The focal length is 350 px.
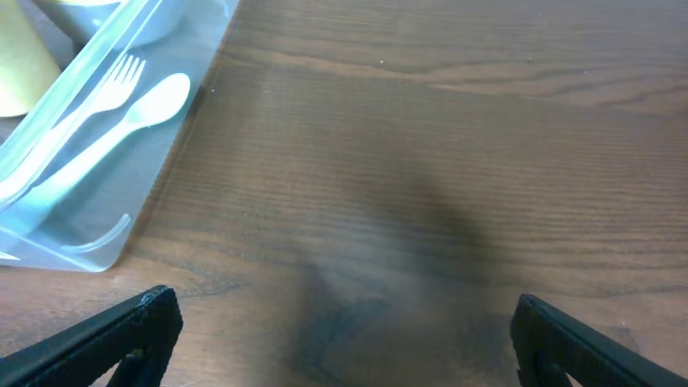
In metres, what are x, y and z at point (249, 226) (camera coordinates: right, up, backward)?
(-0.055, -0.021, -0.213)

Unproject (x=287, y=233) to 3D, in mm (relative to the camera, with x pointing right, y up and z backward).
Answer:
(-32, -25, -211)

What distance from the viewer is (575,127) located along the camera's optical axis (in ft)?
0.890

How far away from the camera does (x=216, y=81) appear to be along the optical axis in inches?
11.03

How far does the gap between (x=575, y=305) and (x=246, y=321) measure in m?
0.183

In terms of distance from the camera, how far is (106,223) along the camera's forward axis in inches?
8.17

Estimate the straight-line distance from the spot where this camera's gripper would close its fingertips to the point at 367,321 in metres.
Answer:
0.098

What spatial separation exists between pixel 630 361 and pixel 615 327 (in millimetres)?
169

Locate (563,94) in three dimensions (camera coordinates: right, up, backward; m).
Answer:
(0.188, 0.083, -0.292)

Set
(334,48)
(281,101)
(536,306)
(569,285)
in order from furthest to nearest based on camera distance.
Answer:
(334,48) → (281,101) → (569,285) → (536,306)

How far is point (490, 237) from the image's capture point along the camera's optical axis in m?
0.216

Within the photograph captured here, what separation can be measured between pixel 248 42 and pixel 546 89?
261 mm

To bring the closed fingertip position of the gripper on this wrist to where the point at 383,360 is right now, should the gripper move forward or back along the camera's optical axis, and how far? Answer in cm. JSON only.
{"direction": "forward", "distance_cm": 8.1}

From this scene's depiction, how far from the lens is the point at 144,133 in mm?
246

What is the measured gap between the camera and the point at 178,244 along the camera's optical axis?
0.669 feet

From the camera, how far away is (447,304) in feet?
0.632

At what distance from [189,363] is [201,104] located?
181 mm

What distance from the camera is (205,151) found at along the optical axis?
24.2 cm

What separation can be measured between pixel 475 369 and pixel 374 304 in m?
0.059

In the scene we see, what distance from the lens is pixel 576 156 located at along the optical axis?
0.836 feet

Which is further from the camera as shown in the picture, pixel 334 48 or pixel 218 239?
pixel 334 48

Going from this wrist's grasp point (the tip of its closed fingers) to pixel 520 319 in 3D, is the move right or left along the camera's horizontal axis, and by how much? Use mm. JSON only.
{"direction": "right", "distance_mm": 47}

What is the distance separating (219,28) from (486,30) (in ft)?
0.827

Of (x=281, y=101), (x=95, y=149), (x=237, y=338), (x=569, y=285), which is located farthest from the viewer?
(x=281, y=101)

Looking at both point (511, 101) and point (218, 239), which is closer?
point (218, 239)

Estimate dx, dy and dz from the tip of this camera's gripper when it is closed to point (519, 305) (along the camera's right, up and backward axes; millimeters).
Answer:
(47, 5, 4)

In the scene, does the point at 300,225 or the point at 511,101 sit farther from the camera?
the point at 511,101
